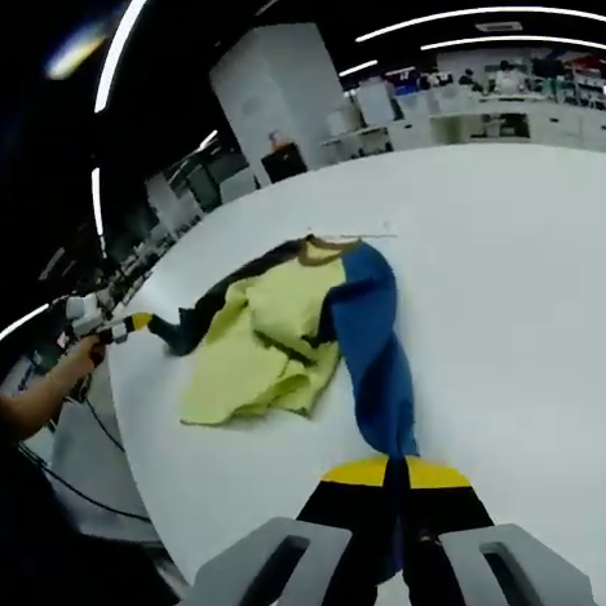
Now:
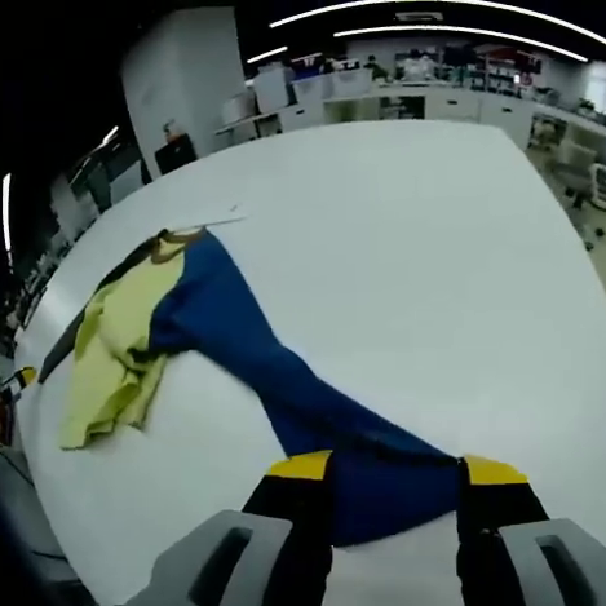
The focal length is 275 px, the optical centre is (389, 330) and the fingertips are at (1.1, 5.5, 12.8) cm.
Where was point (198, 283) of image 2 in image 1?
[361, 289]
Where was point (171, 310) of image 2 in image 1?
[333, 310]
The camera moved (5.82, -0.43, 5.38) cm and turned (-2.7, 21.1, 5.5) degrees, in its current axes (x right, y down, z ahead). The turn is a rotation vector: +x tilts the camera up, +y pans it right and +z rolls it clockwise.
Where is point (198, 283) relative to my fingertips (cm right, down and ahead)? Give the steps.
Same point in image 1: (361, 289)
Lens distortion: too large to triangulate
Depth ≈ 23.4 cm
Right of the camera ≈ -20.1 cm
Down from the camera ≈ -5.0 cm
From the fingertips = (right, down, depth) - fingertips = (-20.1, -5.0, 23.4) - (1.1, 5.5, 12.8) = (-21.2, -10.5, 10.6) cm
Between the fingers? no
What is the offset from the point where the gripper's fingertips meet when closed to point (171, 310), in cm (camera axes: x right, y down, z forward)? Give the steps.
Same point in image 1: (333, 310)
Lens distortion: too large to triangulate
Depth ≈ 20.6 cm
Right of the camera ≈ -21.4 cm
Down from the camera ≈ -2.0 cm
From the fingertips = (right, down, depth) - fingertips = (-21.4, -2.0, 20.6) - (1.1, 5.5, 12.8) = (-22.5, -7.5, 7.8) cm
Between the fingers? no
